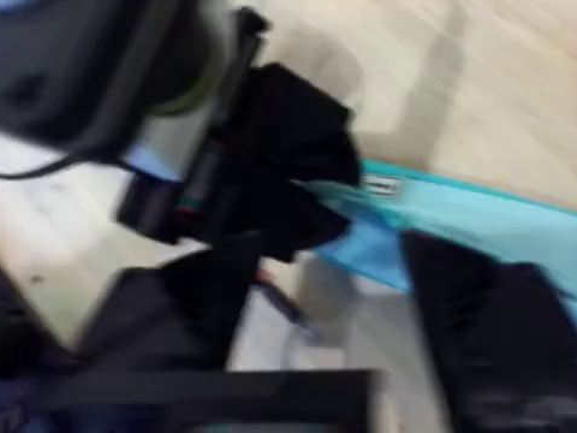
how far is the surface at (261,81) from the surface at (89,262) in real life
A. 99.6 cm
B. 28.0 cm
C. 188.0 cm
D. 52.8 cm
B.

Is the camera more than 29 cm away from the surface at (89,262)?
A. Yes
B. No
A.

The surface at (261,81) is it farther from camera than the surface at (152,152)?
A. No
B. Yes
B.

